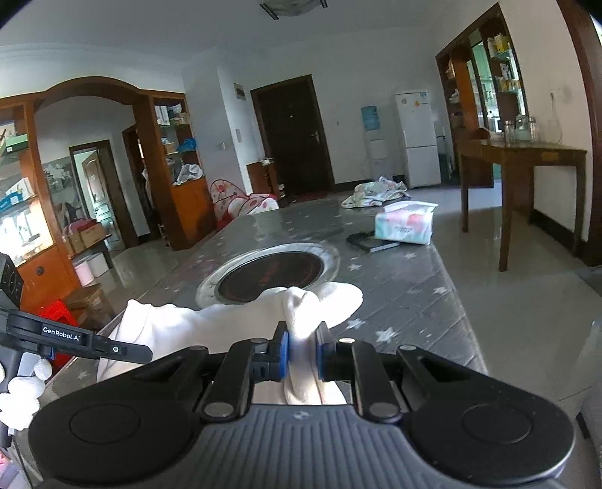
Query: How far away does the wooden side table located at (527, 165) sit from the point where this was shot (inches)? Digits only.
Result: 46.2
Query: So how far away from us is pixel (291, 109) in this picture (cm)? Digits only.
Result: 416.2
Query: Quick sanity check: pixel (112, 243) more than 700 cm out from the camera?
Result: No
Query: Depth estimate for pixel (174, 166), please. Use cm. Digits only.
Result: 350.6
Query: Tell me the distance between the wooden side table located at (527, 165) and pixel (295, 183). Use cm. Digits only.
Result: 384.2
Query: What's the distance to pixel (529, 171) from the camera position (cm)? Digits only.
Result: 174.9
